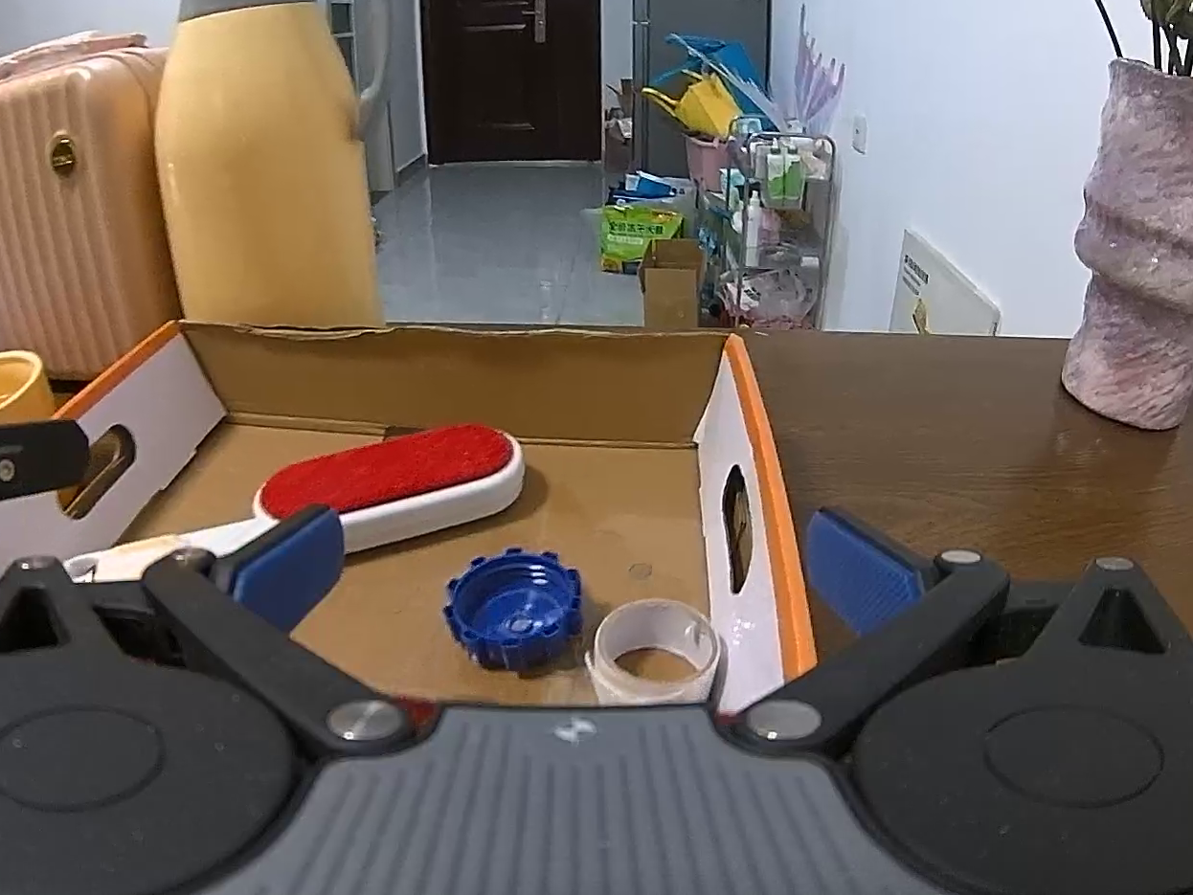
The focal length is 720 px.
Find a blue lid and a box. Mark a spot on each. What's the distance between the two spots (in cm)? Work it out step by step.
Blue lid: pixel (514, 609), depth ≈ 26.3 cm
Box: pixel (673, 263), depth ≈ 211.9 cm
Difference across the image ≈ 46.3 cm
Depth difference = 211.9 - 26.3 = 185.6 cm
Distance = √(difference across the image² + depth difference²) = √(46.3² + 185.6²) = 191.3 cm
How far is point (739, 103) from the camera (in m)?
2.343
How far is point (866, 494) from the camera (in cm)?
34.6
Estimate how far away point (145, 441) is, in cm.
33.4
